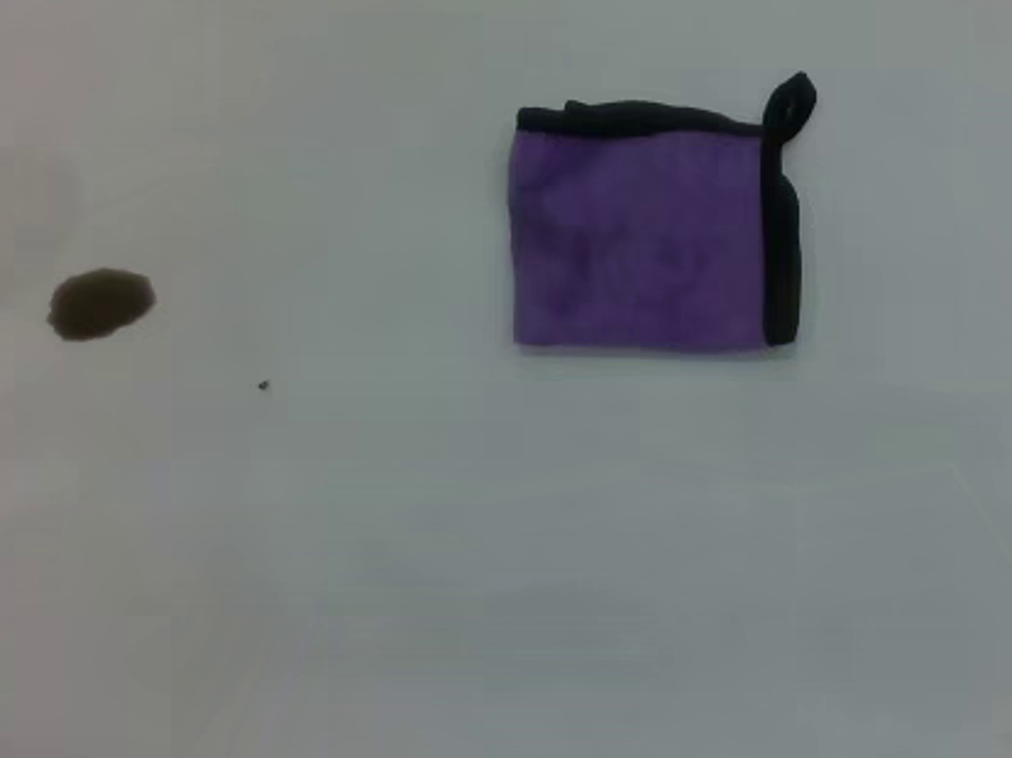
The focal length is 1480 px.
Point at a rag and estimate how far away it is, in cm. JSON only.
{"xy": [649, 231], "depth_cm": 60.4}
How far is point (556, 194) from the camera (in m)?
0.614
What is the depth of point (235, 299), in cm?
60.3
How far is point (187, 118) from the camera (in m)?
0.654
